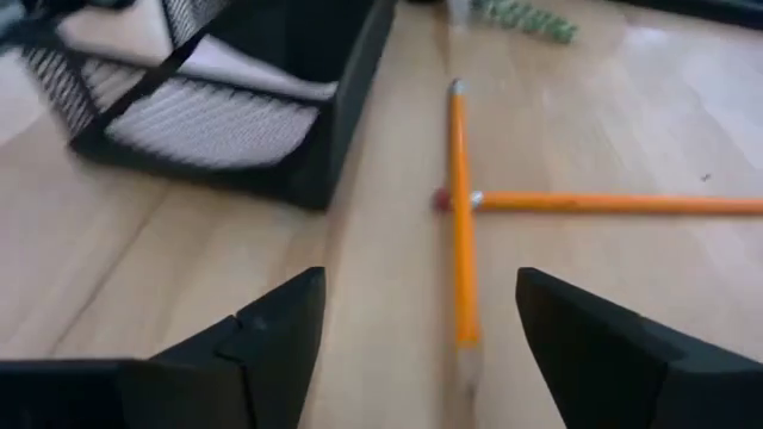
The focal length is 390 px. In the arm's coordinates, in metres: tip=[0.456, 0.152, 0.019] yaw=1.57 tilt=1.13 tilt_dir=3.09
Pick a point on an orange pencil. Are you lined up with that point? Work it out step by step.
Orange pencil: pixel (467, 314)
Where the gripper would land if it went straight down: (405, 327)
Error right in the image ≈ 0.022 m
Error up in the image ≈ 0.005 m
Image right, in the arm's axes = (cos(yaw), sin(yaw)) = (cos(1.57), sin(1.57)) = (0.001, 1.000)
Image up, in the arm's axes = (-sin(yaw), cos(yaw)) = (-1.000, 0.001)
Move = error right × image right + error up × image up = 0.022 × (0.001, 1.000) + 0.005 × (-1.000, 0.001) = (-0.005, 0.022) m
Target = tip + move = (0.456, 0.152) + (-0.005, 0.022) = (0.451, 0.174) m
Length of the move = √((-0.005)² + 0.022²) = 0.023 m
Lined up (within 0.02 m)? 0.023 ≥ 0.02, so no
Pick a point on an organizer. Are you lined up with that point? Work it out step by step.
Organizer: pixel (179, 119)
Where the gripper would land if it went straight down: (405, 327)
Error right in the image ≈ -0.085 m
Error up in the image ≈ 0.057 m
Image right, in the arm's axes = (cos(yaw), sin(yaw)) = (cos(1.57), sin(1.57)) = (0.001, 1.000)
Image up, in the arm's axes = (-sin(yaw), cos(yaw)) = (-1.000, 0.001)
Move = error right × image right + error up × image up = -0.085 × (0.001, 1.000) + 0.057 × (-1.000, 0.001) = (-0.057, -0.085) m
Target = tip + move = (0.456, 0.152) + (-0.057, -0.085) = (0.399, 0.067) m
Length of the move = √((-0.057)² + (-0.085)²) = 0.102 m
Lined up (within 0.02 m)? 0.102 ≥ 0.02, so no
